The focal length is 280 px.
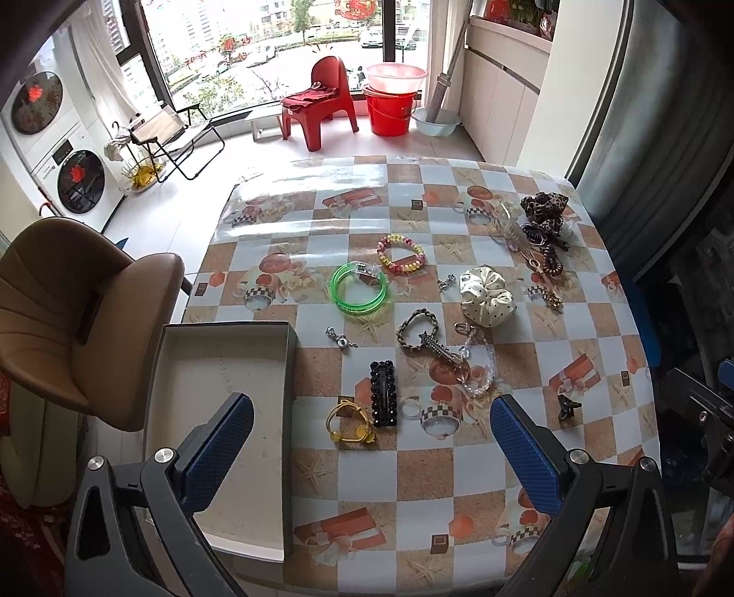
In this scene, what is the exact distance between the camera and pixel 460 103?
1.447m

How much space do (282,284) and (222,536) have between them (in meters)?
0.368

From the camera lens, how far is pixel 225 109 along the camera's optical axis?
1.610m

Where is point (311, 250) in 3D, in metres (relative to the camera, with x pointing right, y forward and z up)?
(-0.092, 0.432, 0.100)

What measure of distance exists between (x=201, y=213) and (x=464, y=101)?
175.8cm

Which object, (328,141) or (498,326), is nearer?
(498,326)

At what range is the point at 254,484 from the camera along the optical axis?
27.3cm

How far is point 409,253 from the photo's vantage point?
42.2cm

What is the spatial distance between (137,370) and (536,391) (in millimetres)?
760

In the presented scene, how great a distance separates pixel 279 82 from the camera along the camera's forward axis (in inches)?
60.14

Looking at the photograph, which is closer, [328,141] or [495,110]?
[495,110]

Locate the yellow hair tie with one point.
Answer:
[351, 424]

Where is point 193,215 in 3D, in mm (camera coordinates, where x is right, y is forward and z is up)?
(-1018, 1332, 569)

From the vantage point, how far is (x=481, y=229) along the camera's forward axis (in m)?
0.444

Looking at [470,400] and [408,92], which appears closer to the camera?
[470,400]

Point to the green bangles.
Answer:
(360,289)

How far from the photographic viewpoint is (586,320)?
0.360 m

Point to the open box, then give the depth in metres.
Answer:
[220, 363], 0.344 metres

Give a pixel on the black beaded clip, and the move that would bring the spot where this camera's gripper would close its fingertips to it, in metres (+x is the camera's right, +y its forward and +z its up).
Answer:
(384, 393), offset (0.016, 0.192, -0.058)

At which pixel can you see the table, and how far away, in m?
[412,478], 0.280 m

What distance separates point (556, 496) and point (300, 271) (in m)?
0.409

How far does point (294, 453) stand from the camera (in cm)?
29.6

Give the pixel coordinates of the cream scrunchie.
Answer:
[487, 290]
